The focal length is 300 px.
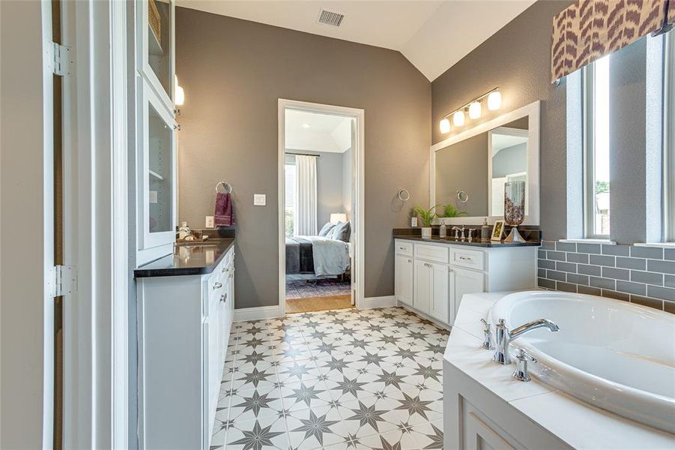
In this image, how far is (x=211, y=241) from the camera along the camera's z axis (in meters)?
2.75

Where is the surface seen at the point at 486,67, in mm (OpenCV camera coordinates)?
(1490, -1568, 2959)

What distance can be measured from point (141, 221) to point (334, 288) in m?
3.56

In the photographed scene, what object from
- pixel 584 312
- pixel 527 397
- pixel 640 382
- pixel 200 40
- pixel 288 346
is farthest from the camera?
pixel 200 40

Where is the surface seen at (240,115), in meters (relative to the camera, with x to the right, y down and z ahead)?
(-1.02, -1.15, 3.11)

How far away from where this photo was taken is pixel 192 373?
122 cm

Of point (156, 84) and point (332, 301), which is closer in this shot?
point (156, 84)

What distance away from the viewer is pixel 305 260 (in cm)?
471

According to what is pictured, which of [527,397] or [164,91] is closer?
[527,397]

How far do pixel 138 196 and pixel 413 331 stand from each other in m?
2.47

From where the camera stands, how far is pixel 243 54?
313 cm

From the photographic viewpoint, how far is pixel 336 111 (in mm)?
3414

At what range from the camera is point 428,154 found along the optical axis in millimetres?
3791

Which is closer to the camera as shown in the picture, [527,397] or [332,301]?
[527,397]

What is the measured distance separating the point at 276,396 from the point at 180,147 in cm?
246

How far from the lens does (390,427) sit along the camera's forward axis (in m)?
1.50

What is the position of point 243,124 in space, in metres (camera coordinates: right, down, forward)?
(-0.99, -1.05, 3.12)

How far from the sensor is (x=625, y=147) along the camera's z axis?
6.05 ft

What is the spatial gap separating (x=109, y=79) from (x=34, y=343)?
837 mm

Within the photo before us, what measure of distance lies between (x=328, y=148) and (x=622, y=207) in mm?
6380

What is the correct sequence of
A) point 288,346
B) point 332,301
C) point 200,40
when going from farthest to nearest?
point 332,301 → point 200,40 → point 288,346

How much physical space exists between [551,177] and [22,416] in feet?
10.2

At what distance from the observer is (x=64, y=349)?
3.01 feet
